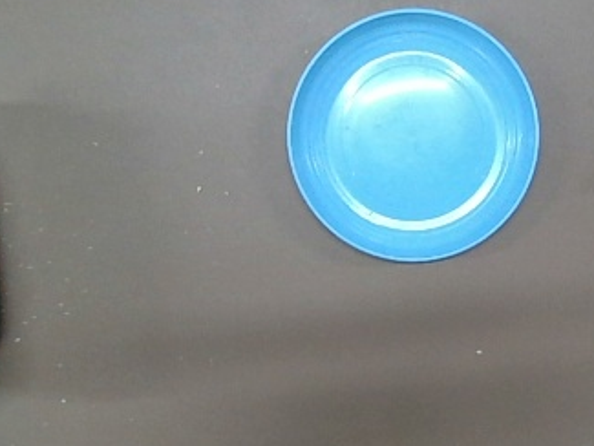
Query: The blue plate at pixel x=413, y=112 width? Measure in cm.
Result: The blue plate at pixel x=413, y=112: about 20.0 cm.
